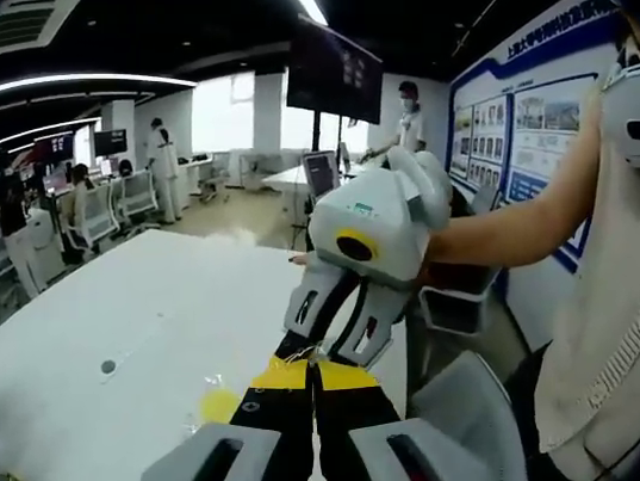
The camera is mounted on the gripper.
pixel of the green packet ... no green packet in view
